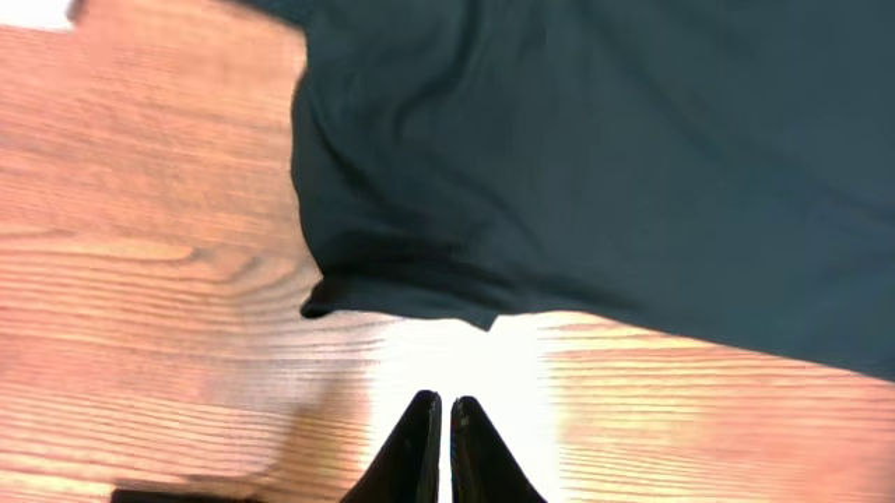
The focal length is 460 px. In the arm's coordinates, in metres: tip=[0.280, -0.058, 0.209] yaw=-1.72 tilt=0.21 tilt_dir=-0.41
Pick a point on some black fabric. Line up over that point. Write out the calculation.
Black fabric: at (613, 158)
Going straight down, the gripper lands at: (430, 222)
Gap right in the picture ≈ 0.120 m
Gap up in the picture ≈ 0.043 m
Picture right, in the arm's axes = (cos(yaw), sin(yaw)) = (cos(-1.72), sin(-1.72)) = (-0.149, -0.989)
Picture up, in the arm's axes = (-sin(yaw), cos(yaw)) = (0.989, -0.149)
Move = gap right × picture right + gap up × picture up = 0.120 × (-0.149, -0.989) + 0.043 × (0.989, -0.149) = (0.025, -0.125) m
Target = tip + move = (0.280, -0.058) + (0.025, -0.125) = (0.305, -0.183) m
Distance to move = √(0.025² + (-0.125)²) = 0.127 m
Lined up already (within 0.02 m)? 0.127 ≥ 0.02, so no
